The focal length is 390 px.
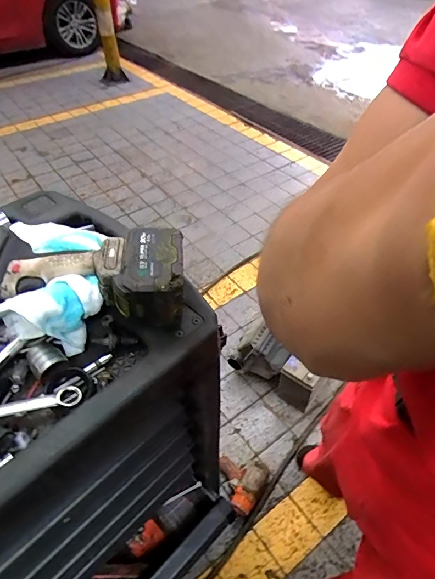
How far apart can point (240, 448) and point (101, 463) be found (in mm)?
983

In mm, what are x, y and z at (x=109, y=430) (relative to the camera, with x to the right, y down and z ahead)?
(-123, 161, 446)

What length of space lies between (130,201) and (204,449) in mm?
2025

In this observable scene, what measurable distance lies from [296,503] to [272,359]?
0.475m

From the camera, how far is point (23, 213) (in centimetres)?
67.1

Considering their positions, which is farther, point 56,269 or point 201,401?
point 201,401

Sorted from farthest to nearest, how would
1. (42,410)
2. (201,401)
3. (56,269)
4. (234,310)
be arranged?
1. (234,310)
2. (201,401)
3. (56,269)
4. (42,410)

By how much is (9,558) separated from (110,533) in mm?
215

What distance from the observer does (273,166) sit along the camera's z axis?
9.056ft

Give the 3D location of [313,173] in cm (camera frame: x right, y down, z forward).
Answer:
(67.9, -81.8, 274.8)

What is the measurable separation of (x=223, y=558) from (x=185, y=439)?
0.736 meters

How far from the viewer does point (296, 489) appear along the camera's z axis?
4.250 feet

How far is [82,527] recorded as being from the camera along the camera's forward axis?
55.7cm

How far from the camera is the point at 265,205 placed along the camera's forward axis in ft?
8.005

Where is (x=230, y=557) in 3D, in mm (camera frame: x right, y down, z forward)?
(40, 800, 1163)

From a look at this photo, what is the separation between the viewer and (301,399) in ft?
4.807

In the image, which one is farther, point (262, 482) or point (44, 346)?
point (262, 482)

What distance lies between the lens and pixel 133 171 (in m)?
2.798

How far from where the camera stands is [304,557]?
116.0 cm

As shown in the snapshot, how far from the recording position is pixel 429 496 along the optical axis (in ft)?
1.139

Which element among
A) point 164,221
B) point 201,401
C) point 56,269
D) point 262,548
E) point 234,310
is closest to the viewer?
point 56,269

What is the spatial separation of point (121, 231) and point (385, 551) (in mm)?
583

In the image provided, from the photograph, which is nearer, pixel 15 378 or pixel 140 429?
pixel 15 378
